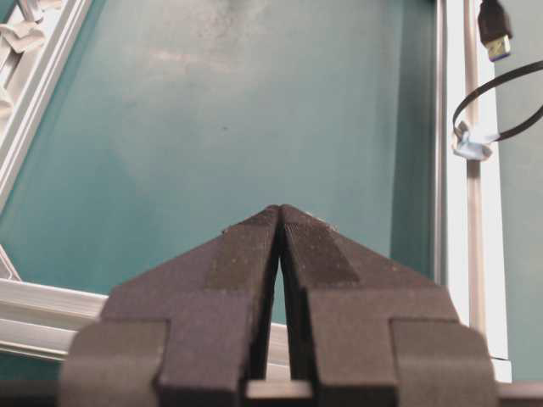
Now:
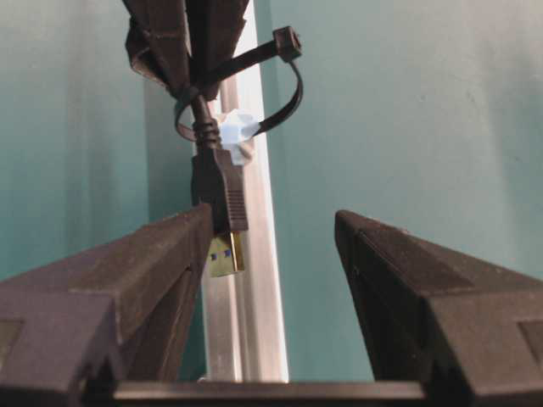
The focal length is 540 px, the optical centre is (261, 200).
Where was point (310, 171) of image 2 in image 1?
[511, 186]
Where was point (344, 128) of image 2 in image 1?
[537, 163]
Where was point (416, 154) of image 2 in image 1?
out of view
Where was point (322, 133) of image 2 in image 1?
[521, 163]
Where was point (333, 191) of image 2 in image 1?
[528, 203]
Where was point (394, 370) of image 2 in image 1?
on the gripper
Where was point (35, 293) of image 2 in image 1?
on the gripper
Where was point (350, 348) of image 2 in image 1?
[536, 313]
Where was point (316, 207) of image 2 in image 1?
[515, 210]
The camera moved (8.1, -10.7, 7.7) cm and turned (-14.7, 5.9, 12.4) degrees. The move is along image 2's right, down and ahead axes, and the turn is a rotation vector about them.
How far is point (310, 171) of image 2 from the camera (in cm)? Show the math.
In image 1: (511, 186)
Lens distortion: small
With the camera's turn undone = (511, 186) rotated by (14.7, -5.9, -12.4) degrees = (434, -1)
Shift in y = -1 - 171 = -172 px
Pixels from centre = -1 - 200 = -201 px
Depth = (focal length * move down - pixels from centre * move ahead) / shift = (540 * (-10.7) - (-201) * 7.7) / (-172) = (-5778 - (-1547.7)) / (-172) = -4230.3 / (-172) = 24.6 cm
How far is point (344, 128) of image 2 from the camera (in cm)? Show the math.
In image 1: (537, 163)
Lens distortion: small
With the camera's turn undone = (537, 163) rotated by (14.7, -5.9, -12.4) degrees = (456, -31)
Shift in y = -31 - 128 = -159 px
Pixels from centre = -31 - 200 = -231 px
Depth = (focal length * move down - pixels from centre * move ahead) / shift = (540 * (-10.7) - (-231) * 7.7) / (-159) = (-5778 - (-1778.7)) / (-159) = -3999.3 / (-159) = 25.2 cm
